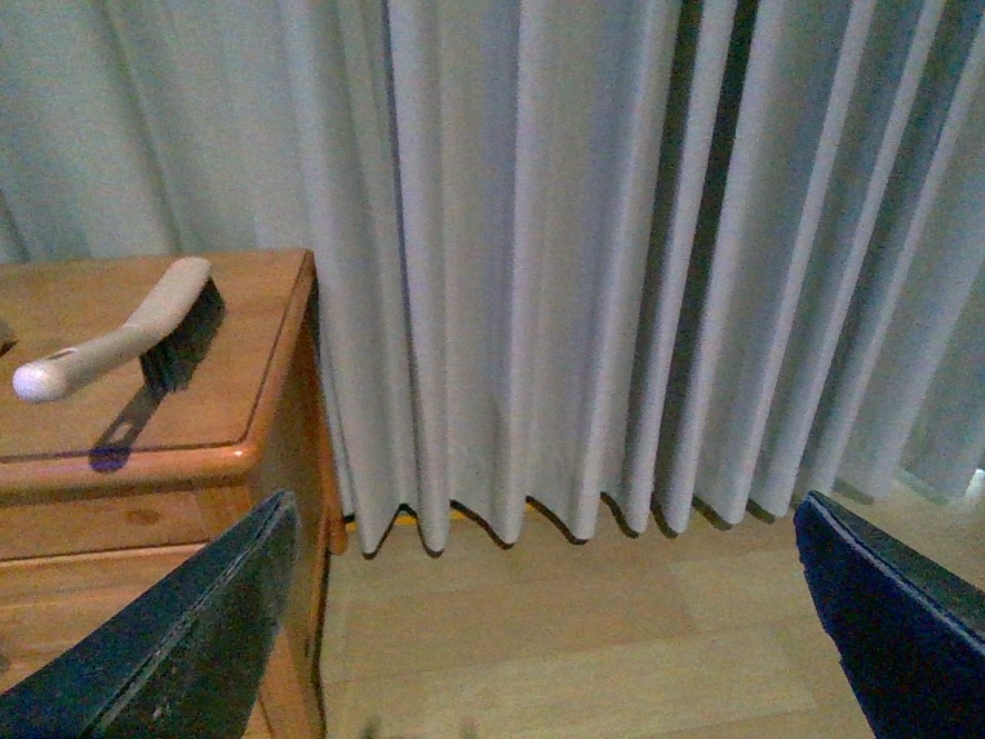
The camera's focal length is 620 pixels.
- fingertips to the brush located at [156, 334], forward component along the gripper's pointing direction only (m)?
- Looks like 0.337 m.
- Please report the left/right offset of the brush located at [156, 334] from the gripper. Report lengths in m.
- For the brush located at [156, 334]: 0.263 m left.
